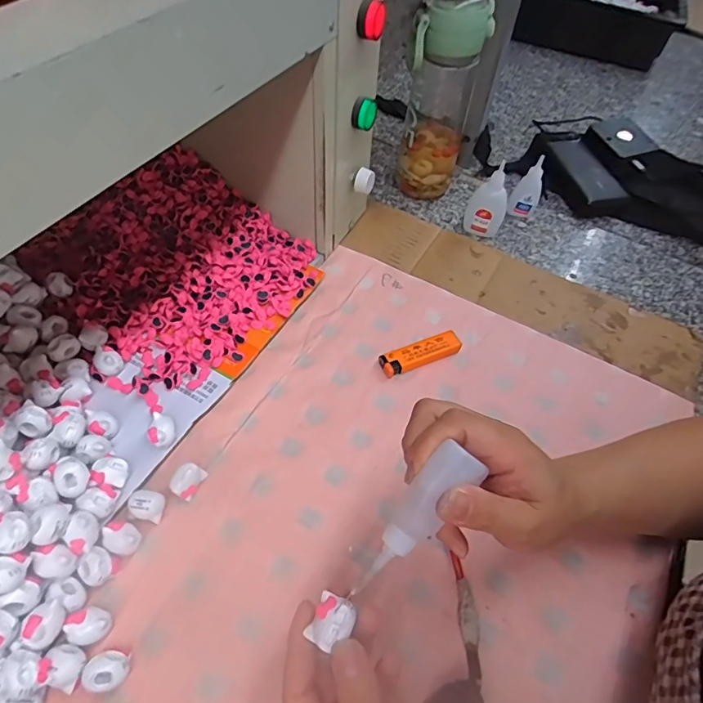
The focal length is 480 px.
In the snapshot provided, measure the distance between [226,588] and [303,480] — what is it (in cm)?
9.2

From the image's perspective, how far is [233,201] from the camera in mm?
501

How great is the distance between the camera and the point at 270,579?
1.109 ft

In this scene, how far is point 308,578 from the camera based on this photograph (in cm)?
33.9

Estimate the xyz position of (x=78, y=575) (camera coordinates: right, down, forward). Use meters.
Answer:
(-0.182, 0.150, 0.320)

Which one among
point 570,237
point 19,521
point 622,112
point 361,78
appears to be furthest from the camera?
point 622,112

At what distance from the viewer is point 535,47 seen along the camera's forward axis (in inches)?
34.11

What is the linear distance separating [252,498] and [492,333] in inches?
10.93

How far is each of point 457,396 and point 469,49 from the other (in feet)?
1.153

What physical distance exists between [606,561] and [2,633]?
1.301 feet

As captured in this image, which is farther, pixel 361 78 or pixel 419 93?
pixel 419 93

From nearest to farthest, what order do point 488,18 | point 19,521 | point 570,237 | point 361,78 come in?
point 19,521 < point 361,78 < point 488,18 < point 570,237

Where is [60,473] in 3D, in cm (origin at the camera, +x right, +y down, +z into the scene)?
(-19.6, 8.3, 32.4)

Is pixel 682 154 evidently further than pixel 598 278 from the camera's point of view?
Yes

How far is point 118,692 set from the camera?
0.294 metres

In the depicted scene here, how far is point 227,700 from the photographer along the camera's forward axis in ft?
0.985

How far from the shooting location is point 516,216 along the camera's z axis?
608 mm

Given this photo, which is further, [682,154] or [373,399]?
[682,154]

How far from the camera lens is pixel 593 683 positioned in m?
0.309

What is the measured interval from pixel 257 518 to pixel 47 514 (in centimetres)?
13.6

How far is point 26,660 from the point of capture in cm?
27.4

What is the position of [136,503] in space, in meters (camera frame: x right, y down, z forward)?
(-0.154, 0.109, 0.344)

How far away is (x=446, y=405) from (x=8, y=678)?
28.6 cm
